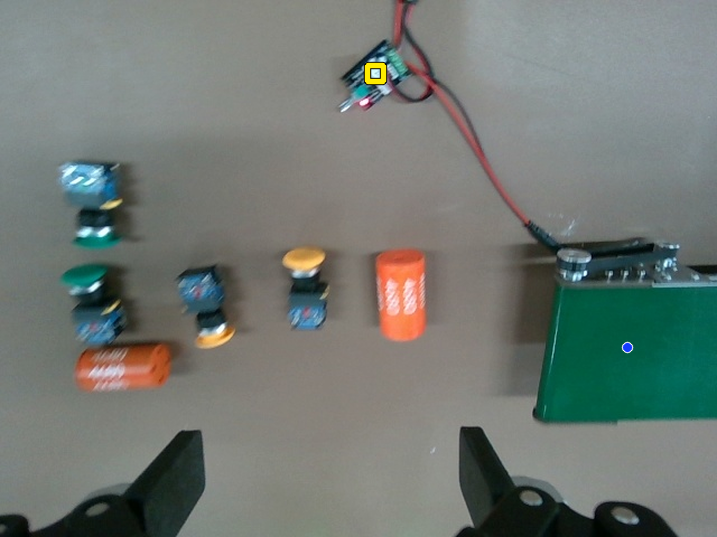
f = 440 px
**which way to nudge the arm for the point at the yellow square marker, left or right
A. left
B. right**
B.

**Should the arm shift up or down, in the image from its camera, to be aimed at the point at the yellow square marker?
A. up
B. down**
A.

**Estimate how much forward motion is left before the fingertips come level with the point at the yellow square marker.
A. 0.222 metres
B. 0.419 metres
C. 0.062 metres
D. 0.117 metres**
A.

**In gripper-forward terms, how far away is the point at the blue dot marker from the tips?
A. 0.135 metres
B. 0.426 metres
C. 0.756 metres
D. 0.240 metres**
D.

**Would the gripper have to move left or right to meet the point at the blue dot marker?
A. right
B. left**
A.

